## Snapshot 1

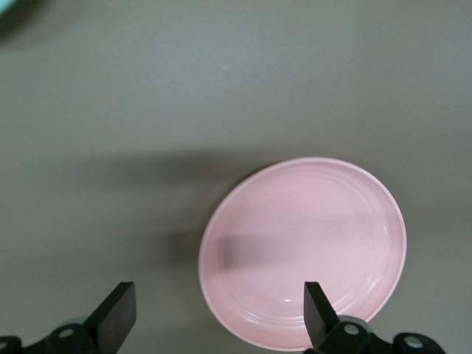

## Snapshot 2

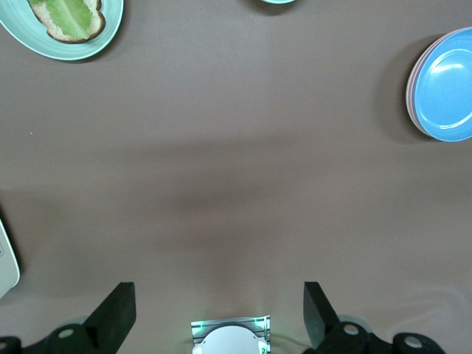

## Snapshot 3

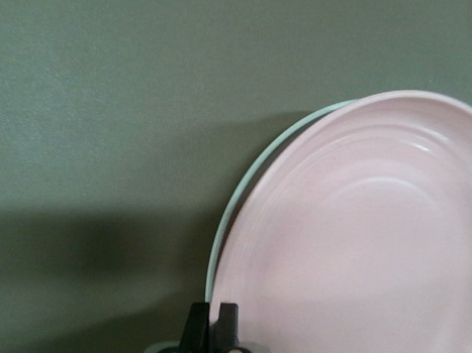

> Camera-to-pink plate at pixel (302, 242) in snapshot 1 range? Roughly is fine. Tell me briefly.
I'd say 29cm.
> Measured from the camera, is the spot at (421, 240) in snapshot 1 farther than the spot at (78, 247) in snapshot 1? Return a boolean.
true
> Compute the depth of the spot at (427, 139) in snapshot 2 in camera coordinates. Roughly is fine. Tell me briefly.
It's about 59cm away.
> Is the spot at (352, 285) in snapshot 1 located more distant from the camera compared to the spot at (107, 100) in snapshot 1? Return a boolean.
true
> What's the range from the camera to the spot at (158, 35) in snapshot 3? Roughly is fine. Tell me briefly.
The depth is 19cm.
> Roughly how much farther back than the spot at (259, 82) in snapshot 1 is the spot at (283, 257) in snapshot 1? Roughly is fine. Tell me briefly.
The spot at (283, 257) in snapshot 1 sits 4cm further back.
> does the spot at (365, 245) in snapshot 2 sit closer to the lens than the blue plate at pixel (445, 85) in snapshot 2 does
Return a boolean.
false
